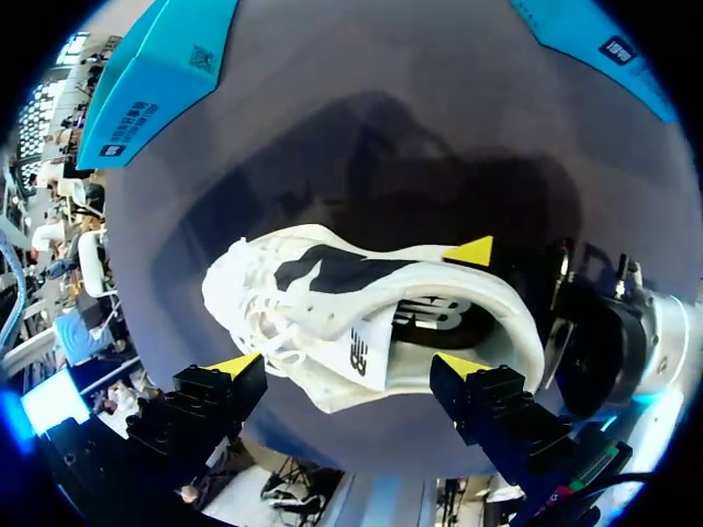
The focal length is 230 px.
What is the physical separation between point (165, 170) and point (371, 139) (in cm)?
32.3

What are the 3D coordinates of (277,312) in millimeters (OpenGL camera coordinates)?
(-45, -27, -139)

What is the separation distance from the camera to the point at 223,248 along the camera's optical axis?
0.25m

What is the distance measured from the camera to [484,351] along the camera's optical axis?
13.9 centimetres

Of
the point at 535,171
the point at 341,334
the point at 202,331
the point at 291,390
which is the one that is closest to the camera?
the point at 341,334

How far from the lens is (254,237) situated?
0.23 metres

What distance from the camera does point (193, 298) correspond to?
0.960ft

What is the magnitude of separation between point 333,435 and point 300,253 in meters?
0.28

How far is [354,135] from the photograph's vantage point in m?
0.18

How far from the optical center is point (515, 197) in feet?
0.51

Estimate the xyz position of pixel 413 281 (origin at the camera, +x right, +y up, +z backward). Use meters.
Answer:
(0.033, -0.007, -0.118)

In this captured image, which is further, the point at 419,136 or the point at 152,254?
the point at 152,254

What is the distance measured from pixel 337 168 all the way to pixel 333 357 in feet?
0.51

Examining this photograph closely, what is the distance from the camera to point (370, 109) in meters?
0.17

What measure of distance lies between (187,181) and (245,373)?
294 millimetres

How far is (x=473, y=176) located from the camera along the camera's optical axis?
0.16 metres

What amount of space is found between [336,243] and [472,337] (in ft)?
0.44

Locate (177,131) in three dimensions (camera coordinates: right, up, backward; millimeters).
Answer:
(-263, 211, -233)

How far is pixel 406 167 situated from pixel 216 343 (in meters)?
0.34

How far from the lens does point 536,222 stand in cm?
15.5

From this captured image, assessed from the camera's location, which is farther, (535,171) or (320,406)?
(535,171)

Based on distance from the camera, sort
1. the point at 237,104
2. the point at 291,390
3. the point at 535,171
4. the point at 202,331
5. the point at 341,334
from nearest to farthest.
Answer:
1. the point at 341,334
2. the point at 535,171
3. the point at 237,104
4. the point at 291,390
5. the point at 202,331

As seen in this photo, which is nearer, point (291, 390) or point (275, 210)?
point (275, 210)
